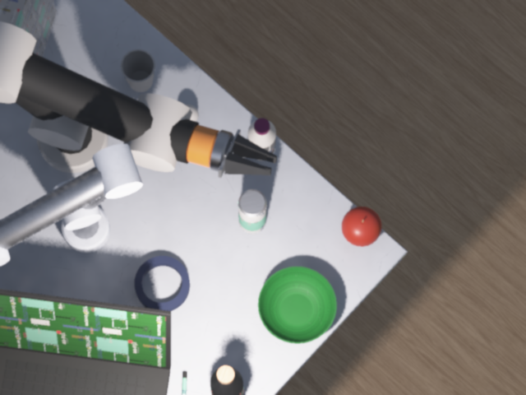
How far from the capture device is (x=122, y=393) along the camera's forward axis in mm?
3313

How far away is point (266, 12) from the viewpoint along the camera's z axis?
4.527m

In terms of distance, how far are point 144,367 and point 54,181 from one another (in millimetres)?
406

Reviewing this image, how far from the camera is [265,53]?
4.499 meters

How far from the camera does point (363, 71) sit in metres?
4.487

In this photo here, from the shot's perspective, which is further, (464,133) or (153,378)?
(464,133)

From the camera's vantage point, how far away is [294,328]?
3354 mm

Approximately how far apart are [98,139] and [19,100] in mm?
293

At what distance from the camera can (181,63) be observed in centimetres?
349.7

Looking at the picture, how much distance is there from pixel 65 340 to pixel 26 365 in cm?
10.5

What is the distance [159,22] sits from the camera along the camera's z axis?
451.9cm

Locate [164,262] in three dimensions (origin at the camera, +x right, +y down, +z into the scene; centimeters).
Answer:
(-18.6, 12.4, 336.7)

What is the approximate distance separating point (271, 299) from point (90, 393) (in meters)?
0.381

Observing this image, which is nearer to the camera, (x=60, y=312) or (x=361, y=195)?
(x=60, y=312)

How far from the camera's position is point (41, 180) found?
343.4 cm

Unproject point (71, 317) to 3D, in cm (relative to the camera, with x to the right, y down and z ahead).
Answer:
(-34.5, 21.5, 320.0)

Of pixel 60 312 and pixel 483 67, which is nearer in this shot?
pixel 60 312
